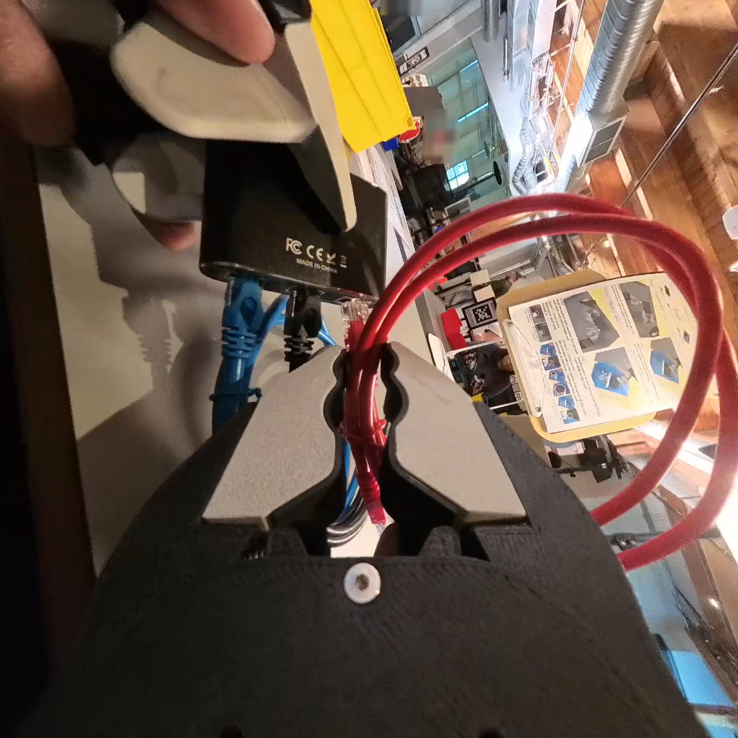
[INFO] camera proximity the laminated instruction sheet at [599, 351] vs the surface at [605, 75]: The laminated instruction sheet at [599, 351]
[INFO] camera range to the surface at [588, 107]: 3.35 m
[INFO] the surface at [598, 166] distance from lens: 4.90 m
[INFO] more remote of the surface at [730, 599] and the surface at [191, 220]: The surface at [730, 599]
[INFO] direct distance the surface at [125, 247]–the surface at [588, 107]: 4.93 m
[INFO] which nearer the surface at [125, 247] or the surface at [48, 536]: The surface at [48, 536]
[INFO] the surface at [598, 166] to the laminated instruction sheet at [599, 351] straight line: 6.17 m
